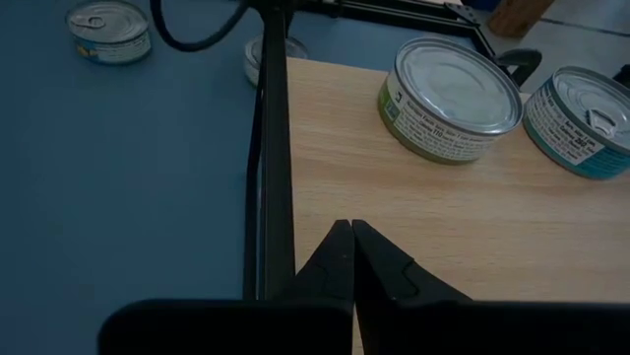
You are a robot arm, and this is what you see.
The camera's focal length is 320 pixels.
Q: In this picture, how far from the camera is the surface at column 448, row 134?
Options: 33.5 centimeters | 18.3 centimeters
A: 18.3 centimeters
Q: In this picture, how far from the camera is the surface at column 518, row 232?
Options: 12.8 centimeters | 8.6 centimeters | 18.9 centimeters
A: 18.9 centimeters
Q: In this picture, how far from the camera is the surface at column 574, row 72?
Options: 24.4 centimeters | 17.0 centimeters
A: 24.4 centimeters
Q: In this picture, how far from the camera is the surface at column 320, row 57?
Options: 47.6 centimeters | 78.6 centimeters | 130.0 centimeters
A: 47.6 centimeters
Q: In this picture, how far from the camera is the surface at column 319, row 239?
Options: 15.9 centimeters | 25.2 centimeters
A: 15.9 centimeters
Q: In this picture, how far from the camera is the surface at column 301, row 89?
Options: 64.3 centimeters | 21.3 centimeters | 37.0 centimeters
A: 21.3 centimeters
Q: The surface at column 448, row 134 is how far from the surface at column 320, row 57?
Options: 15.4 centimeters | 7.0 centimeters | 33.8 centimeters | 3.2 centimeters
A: 33.8 centimeters
